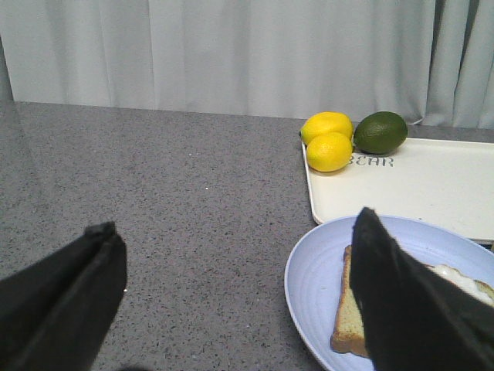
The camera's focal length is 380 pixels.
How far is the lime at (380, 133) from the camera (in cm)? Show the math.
Actual size ≈ 6.8 cm
Endpoints: (380, 111), (380, 154)
Apparent size = 154 - 111 = 43 px
Depth = focal length × actual size / apparent size = 380 × 6.8 / 43 = 60.1 cm
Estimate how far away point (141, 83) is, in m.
0.737
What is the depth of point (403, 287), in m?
0.084
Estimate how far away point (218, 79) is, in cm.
73.0
